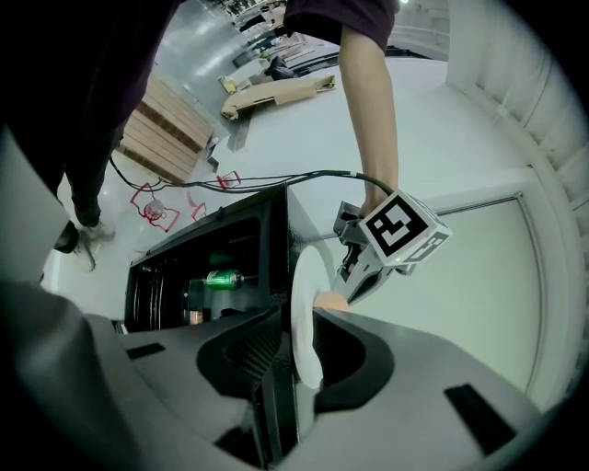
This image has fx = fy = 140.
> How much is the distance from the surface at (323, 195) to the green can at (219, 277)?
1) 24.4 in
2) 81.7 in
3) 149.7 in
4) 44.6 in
1)
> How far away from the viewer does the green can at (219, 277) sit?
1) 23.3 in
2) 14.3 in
2)
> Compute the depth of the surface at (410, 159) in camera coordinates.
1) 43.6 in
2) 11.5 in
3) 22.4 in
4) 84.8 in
3)
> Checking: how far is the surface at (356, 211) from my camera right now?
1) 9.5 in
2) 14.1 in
1)
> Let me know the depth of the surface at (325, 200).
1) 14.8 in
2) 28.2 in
2)
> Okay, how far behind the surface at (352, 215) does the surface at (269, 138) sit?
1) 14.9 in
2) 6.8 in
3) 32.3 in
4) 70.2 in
3)
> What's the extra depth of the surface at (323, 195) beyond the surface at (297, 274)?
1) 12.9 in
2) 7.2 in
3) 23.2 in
3)
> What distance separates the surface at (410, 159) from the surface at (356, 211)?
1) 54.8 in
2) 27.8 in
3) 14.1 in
2)
